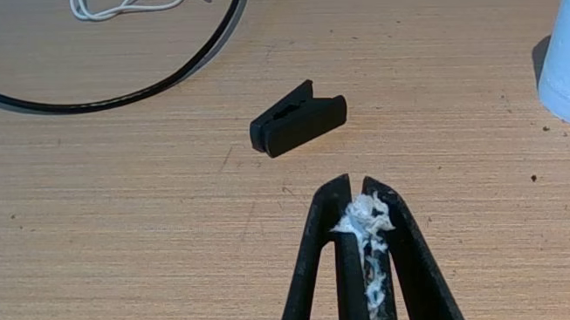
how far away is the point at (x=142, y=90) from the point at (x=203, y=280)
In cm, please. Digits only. 15.7
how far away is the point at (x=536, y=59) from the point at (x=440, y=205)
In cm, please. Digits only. 15.9
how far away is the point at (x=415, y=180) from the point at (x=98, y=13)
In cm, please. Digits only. 29.4
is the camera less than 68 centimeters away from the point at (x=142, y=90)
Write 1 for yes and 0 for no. 1
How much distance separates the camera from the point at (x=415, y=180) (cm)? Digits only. 31.8
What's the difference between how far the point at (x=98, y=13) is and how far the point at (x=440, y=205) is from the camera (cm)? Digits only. 16.4
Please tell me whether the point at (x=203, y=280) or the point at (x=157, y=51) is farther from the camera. point at (x=157, y=51)
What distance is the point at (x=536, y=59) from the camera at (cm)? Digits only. 39.4
